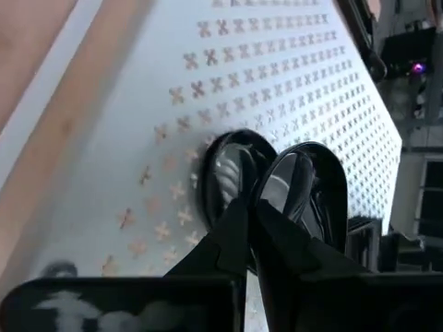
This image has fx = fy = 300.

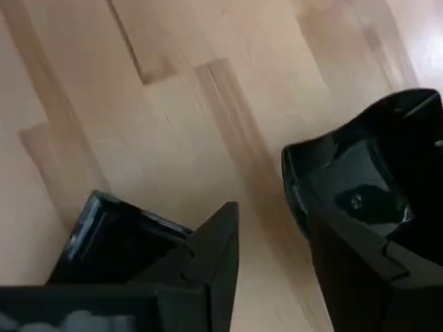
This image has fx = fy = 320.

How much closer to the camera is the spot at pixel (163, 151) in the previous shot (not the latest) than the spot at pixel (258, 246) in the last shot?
4.8 cm
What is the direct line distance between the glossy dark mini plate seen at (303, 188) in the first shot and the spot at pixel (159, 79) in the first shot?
8.0 cm
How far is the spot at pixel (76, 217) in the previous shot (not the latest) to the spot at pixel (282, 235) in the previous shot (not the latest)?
6.0 cm
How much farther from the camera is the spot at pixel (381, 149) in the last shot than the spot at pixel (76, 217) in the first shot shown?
6.1 cm
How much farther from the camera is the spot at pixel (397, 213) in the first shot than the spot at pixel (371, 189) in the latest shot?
346.4 cm
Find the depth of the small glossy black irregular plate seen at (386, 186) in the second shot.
15.2 cm
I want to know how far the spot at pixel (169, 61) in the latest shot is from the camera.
15.8 cm
